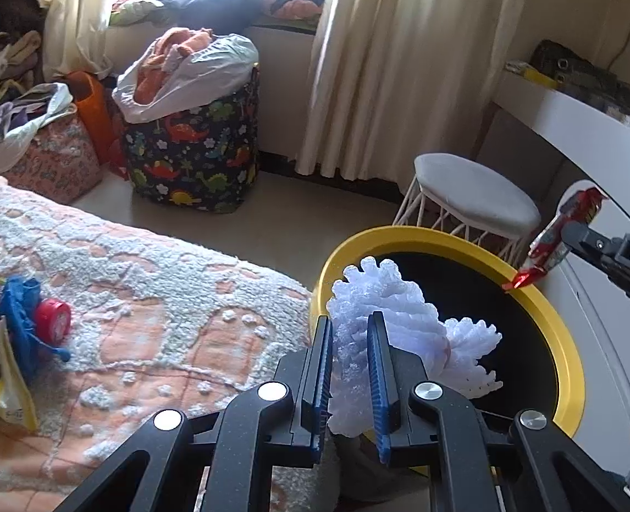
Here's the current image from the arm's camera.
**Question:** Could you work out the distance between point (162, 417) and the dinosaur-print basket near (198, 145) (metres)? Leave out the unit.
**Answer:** 1.018

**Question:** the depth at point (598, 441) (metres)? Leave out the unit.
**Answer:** 0.326

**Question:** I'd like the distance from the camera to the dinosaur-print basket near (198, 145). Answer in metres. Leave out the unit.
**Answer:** 0.957

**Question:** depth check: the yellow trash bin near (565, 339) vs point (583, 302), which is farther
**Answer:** point (583, 302)

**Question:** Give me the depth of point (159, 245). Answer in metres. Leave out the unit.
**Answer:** 0.303

